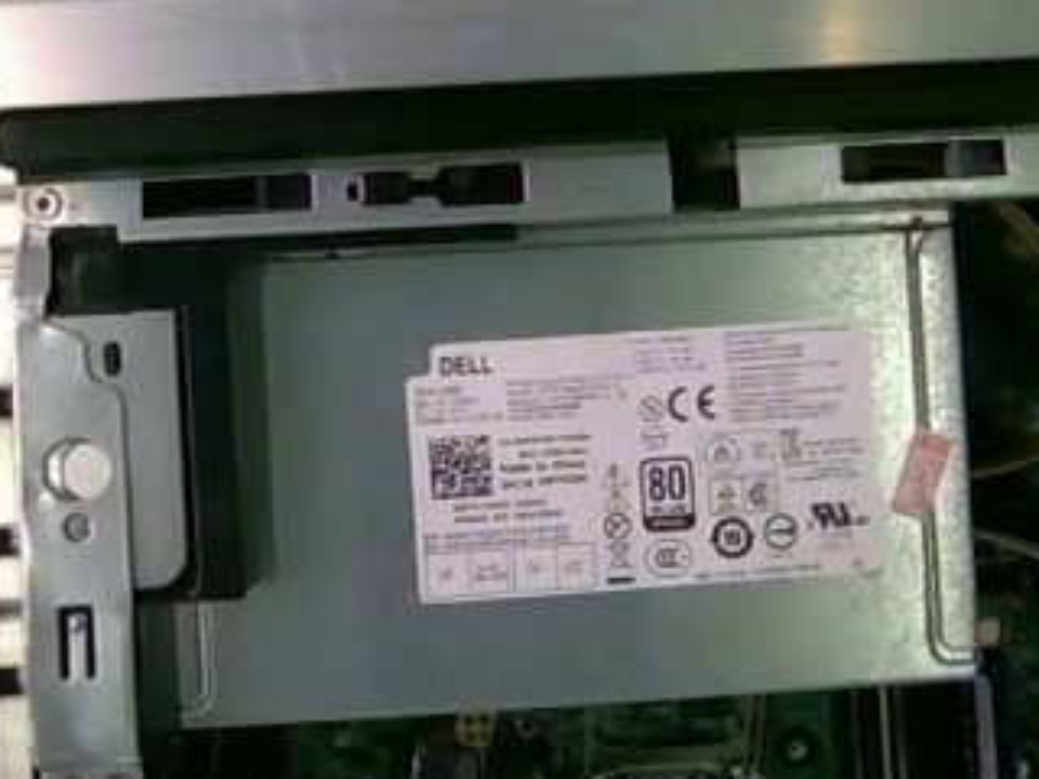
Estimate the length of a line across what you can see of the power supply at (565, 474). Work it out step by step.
Physical span ≈ 7.9 cm
Opposite edges: (551, 230), (579, 703)
Span in pixels = √((579 − 551)² + (703 − 230)²) = 474 px
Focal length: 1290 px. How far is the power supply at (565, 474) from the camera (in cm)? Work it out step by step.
Depth = focal length × physical span / span in pixels = 1290 × 7.9 / 474 = 21.5 cm
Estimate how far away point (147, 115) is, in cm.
20.2
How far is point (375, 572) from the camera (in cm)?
21.2
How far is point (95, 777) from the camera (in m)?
0.197
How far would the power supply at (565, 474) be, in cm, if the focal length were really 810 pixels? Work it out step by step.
Depth = focal length × physical span / span in pixels = 810 × 7.9 / 474 = 13.5 cm
